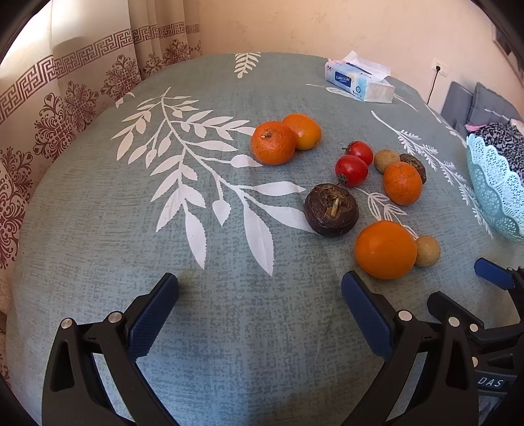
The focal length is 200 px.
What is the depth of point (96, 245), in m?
0.122
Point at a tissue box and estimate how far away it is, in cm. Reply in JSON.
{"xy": [346, 76], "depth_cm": 28.2}
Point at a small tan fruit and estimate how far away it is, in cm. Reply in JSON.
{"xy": [384, 157], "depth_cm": 16.3}
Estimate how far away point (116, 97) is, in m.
0.347
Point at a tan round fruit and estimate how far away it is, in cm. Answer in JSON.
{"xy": [428, 247], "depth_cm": 10.6}
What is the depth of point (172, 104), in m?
0.255
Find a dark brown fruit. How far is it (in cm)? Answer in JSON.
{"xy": [330, 207], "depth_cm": 12.5}
